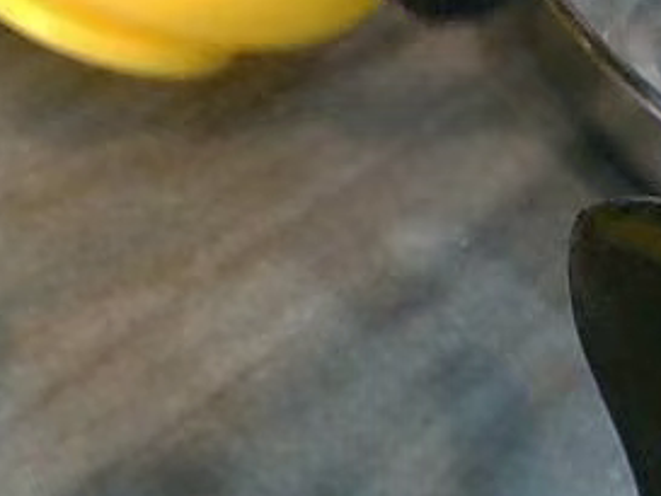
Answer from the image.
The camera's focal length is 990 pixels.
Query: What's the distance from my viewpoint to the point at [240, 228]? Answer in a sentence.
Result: It's roughly 16.7 cm from the lens.
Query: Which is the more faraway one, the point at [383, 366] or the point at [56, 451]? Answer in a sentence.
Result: I think the point at [383, 366].
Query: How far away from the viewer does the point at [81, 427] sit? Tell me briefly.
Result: About 13.8 cm.
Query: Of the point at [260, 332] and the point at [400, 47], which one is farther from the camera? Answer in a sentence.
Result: That's the point at [400, 47].
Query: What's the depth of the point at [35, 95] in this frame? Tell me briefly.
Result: Around 16.9 cm.
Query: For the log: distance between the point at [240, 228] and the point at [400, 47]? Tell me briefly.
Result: Approximately 6.4 cm.
